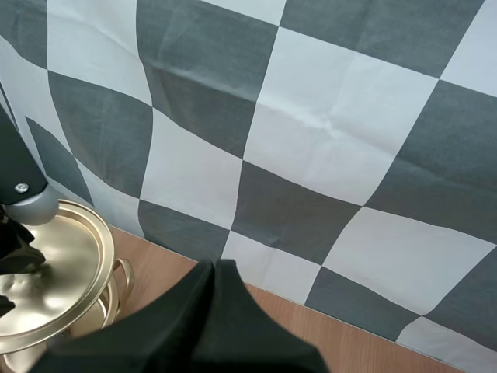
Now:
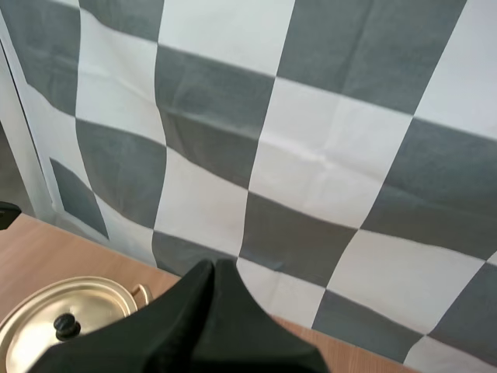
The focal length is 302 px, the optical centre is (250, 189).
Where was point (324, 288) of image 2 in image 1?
[320, 265]
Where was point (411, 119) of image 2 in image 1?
[437, 82]
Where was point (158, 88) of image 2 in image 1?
[140, 37]
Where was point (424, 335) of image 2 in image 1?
[420, 316]
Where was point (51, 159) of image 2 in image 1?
[26, 118]
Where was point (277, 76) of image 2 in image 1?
[281, 26]
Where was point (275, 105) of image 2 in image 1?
[277, 61]
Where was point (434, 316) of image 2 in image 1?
[433, 298]
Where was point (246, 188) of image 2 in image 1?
[241, 157]
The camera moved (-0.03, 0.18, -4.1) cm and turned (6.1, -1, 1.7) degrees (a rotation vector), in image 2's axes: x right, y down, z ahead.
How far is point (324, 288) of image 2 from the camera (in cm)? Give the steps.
In image 1: (320, 265)
Lens distortion: small
With the camera's turn undone = (320, 265) rotated by (-6.1, 1, -1.7) degrees = (331, 298)
Disparity in y = 298 - 288 = 10 px
Pixels from centre = 298 - 189 = 109 px
Depth = (focal length × move down - pixels from centre × move ahead) / disparity = (302 × 0.18 - 109 × (-4.1)) / 10 = (54.36 - (-446.9)) / 10 = 501.26 / 10 = 50.1 cm
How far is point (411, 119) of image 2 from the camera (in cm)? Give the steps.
In image 1: (437, 82)
Lens distortion: small
With the camera's turn undone = (437, 82) rotated by (-6.1, 1, -1.7) degrees = (435, 111)
Disparity in x = 435 - 411 = 24 px
Pixels from centre = 435 - 250 = 185 px
Depth = (focal length × move right - pixels from centre × move ahead) / disparity = (302 × (-0.03) - 185 × (-4.1)) / 24 = (-9.06 - (-758.5)) / 24 = 749.44 / 24 = 31.2 cm
